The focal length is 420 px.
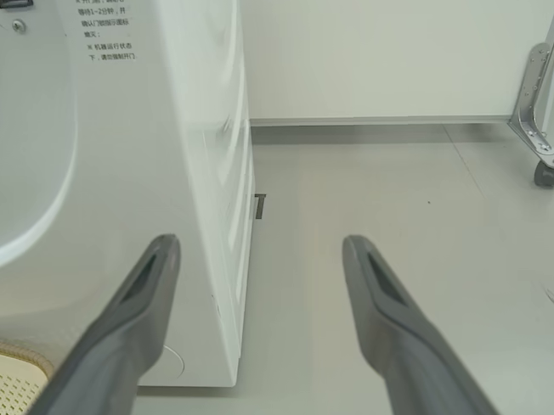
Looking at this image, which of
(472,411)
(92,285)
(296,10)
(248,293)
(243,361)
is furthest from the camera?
(296,10)

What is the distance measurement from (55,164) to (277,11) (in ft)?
2.099

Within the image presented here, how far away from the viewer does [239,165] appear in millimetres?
614

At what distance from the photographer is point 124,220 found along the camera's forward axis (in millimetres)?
337

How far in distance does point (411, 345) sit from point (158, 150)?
0.837ft

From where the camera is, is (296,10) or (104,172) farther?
(296,10)

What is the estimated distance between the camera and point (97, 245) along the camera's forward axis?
0.352 m

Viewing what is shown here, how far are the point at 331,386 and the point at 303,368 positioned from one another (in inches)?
1.74

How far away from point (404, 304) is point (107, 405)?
0.214ft

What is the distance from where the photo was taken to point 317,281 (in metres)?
0.688

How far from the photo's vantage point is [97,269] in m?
0.371

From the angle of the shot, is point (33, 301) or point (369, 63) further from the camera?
point (369, 63)

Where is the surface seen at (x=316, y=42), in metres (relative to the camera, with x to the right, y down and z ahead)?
(0.075, -0.330, 0.868)

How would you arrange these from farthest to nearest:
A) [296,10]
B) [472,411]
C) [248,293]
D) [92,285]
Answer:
[296,10]
[248,293]
[92,285]
[472,411]

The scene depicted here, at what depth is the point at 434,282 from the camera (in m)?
0.681

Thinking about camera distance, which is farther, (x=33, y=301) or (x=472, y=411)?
(x=33, y=301)

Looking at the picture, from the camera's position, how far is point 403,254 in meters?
0.736

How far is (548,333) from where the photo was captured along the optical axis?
1.947 ft

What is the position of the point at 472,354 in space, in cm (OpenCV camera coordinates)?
(26.5, 20.0, 56.9)

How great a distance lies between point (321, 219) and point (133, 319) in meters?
0.749

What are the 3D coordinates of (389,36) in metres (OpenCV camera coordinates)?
(0.218, -0.338, 0.864)

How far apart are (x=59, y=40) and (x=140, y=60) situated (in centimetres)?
5.7

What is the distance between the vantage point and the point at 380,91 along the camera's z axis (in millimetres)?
930
